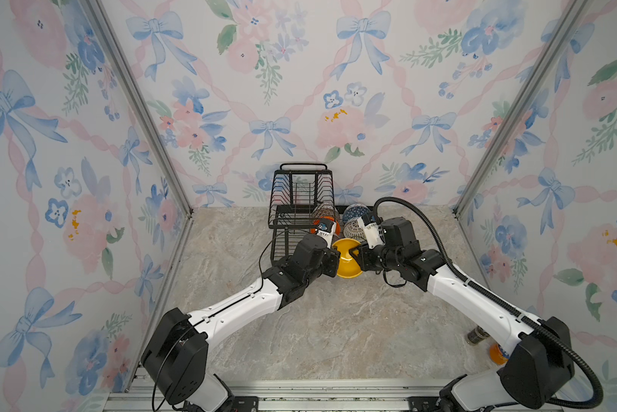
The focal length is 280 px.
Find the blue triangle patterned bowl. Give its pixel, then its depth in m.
(357, 210), 1.155 m
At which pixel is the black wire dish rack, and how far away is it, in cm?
(302, 192), 120.5 cm
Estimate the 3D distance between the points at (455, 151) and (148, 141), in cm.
109.9
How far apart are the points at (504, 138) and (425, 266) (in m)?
0.706
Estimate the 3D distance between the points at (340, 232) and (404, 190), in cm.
35.1
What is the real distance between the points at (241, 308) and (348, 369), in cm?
47.1
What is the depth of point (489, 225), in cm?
107.4
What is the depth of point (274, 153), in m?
1.057
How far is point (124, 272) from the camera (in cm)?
92.8
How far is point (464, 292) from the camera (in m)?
0.517
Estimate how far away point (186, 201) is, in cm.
120.7
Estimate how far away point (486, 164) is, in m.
1.051
